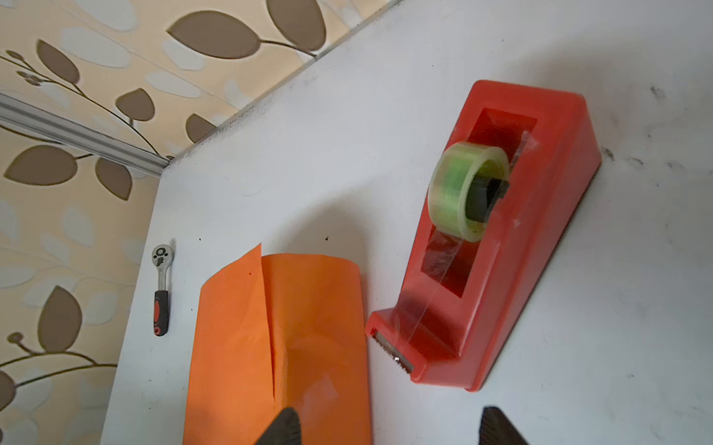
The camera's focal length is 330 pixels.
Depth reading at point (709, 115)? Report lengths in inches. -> About 5.8 inches from the camera.
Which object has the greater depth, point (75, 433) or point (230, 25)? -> Point (75, 433), by depth.
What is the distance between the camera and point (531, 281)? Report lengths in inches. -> Its depth is about 6.7 inches.
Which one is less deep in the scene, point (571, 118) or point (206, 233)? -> Looks like point (571, 118).
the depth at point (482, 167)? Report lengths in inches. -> Looks like 6.0 inches.
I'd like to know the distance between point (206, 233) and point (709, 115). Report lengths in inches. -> Roughly 21.8 inches in a straight line.
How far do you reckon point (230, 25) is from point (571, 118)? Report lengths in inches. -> Roughly 17.5 inches in a straight line.
